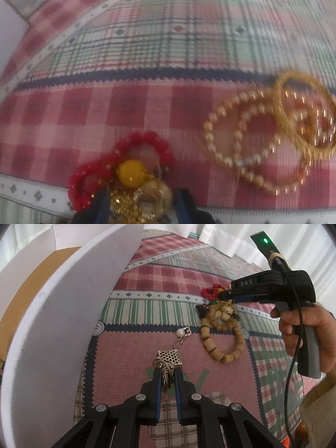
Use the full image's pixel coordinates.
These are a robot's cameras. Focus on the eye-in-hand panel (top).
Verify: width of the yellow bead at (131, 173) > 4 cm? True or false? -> False
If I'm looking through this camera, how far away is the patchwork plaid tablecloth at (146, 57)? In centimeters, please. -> Estimated at 16 cm.
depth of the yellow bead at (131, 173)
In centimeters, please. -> About 12 cm.
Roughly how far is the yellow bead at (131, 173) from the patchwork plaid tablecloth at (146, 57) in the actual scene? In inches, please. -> About 4 in, straight-line.
